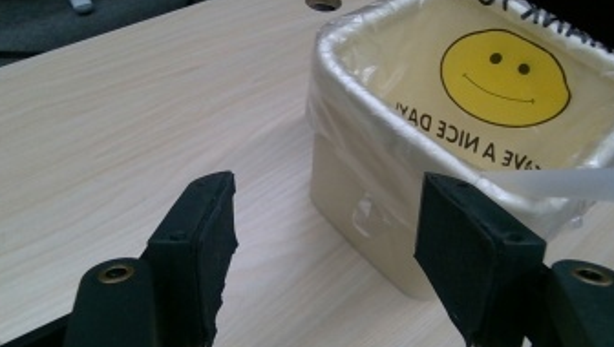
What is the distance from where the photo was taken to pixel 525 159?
1.019ft

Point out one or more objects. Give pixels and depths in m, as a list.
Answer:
- loose strip (569,183): 0.173 m
- bin (364,212): 0.241 m

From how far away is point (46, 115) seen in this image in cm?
37.9

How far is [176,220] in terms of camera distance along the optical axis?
0.080 metres

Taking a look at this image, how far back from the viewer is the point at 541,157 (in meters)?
0.301

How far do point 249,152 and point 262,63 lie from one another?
0.132 metres

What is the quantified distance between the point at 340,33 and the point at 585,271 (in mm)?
200

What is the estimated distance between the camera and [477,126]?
32.1 cm

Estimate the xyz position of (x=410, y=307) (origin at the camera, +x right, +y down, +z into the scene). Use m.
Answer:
(0.077, 0.101, 0.296)

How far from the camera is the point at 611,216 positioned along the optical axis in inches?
14.34

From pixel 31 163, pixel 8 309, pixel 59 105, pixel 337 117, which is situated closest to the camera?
pixel 337 117

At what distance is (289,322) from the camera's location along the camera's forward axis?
0.282 m

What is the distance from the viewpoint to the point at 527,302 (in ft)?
0.245

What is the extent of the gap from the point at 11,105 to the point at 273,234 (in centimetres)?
29.6

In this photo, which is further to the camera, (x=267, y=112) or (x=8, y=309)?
(x=267, y=112)

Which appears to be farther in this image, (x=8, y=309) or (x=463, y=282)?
(x=8, y=309)

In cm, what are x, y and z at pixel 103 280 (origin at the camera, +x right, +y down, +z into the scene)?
(-3.5, 1.8, 6.6)

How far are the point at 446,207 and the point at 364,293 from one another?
0.226 m
